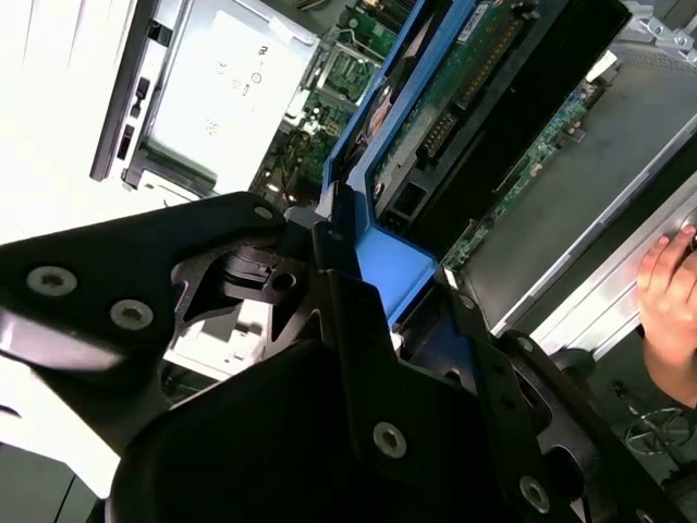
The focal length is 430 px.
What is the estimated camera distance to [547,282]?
1.115 feet

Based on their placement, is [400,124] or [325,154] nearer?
[400,124]

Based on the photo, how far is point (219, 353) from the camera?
59.9cm

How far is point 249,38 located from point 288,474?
269 mm

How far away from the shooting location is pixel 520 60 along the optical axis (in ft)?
0.363

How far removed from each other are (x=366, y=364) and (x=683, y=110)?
343 millimetres

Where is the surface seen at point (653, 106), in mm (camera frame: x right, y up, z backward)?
(242, 121, -335)

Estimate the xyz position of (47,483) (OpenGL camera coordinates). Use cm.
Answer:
(-78.8, -58.9, -112.0)

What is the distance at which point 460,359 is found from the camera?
10.4cm

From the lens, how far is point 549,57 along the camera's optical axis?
0.356ft

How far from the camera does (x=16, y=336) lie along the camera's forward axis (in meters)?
0.062

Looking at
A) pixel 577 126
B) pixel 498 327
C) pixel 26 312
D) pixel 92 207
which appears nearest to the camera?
pixel 26 312

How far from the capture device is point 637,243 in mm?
517

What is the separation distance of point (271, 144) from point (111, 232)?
23.9 centimetres

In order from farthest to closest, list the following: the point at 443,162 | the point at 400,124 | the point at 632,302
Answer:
the point at 632,302
the point at 400,124
the point at 443,162

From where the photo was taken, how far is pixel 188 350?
61.0 cm

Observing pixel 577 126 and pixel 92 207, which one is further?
pixel 92 207

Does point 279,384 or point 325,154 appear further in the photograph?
point 325,154

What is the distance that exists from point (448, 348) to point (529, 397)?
25mm

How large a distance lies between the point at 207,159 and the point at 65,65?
0.247 metres

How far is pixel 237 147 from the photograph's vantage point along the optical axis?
11.85 inches

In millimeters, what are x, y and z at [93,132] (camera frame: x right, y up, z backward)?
(-168, 84, -283)

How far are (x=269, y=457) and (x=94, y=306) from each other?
0.035 meters
